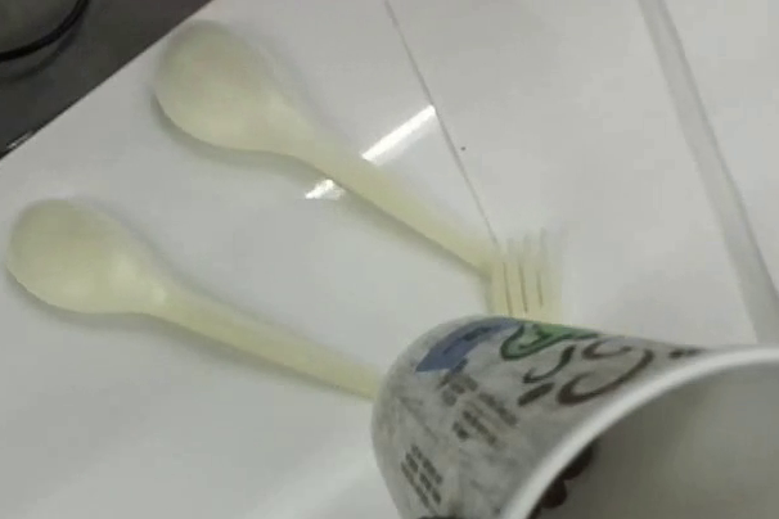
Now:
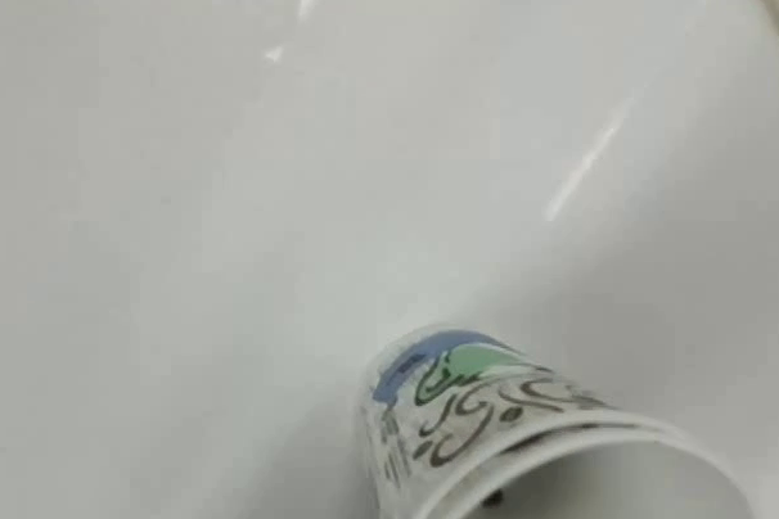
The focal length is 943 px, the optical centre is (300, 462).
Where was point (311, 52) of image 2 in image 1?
[234, 429]
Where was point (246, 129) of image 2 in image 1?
[167, 462]
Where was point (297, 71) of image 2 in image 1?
[219, 437]
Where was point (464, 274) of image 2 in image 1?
out of view
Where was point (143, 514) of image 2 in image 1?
out of view
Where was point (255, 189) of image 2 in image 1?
[158, 504]
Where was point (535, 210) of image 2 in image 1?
out of view
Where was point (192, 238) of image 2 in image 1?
out of view
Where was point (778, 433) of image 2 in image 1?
out of view
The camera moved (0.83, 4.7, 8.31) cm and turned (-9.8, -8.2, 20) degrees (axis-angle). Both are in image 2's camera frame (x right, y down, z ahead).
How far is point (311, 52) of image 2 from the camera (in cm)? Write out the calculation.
Same point in image 1: (234, 429)
Lens distortion: small
Corrected for the turn = (234, 429) rotated by (9.8, 8.2, -20) degrees = (331, 270)
Shift in y = 270 - 52 = 218 px
Pixels from centre = 270 - 462 = -192 px
Depth = (focal length × move down - pixels from centre × move ahead) / shift = (943 × 4.7 - (-192) × 8.31) / 218 = (4432.1 - (-1595.52)) / 218 = 6027.62 / 218 = 27.6 cm
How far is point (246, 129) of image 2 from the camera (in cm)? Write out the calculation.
Same point in image 1: (167, 462)
Lens distortion: small
Corrected for the turn = (167, 462) rotated by (9.8, 8.2, -20) degrees = (280, 325)
Shift in y = 325 - 129 = 196 px
Pixels from centre = 325 - 462 = -137 px
Depth = (focal length × move down - pixels from centre × move ahead) / shift = (943 × 4.7 - (-137) × 8.31) / 196 = (4432.1 - (-1138.47)) / 196 = 5570.57 / 196 = 28.4 cm
